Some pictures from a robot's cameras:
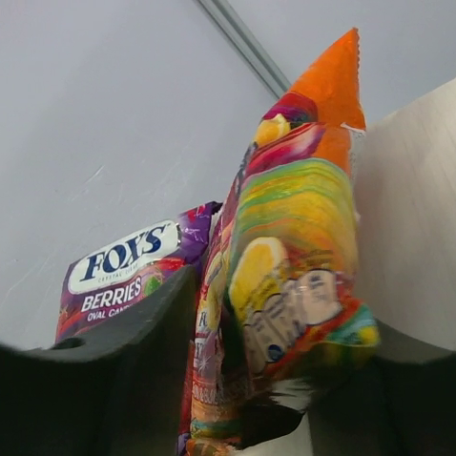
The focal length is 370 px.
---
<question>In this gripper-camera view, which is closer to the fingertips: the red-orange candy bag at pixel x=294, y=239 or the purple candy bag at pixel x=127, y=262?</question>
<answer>The red-orange candy bag</answer>
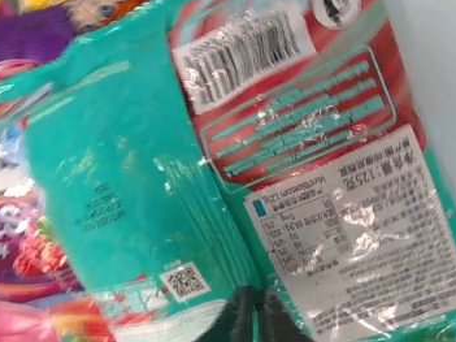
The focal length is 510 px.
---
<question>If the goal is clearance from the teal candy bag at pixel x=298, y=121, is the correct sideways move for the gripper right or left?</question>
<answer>Left</answer>
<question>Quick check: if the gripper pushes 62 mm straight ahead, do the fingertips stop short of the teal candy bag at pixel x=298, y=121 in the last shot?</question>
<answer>No</answer>
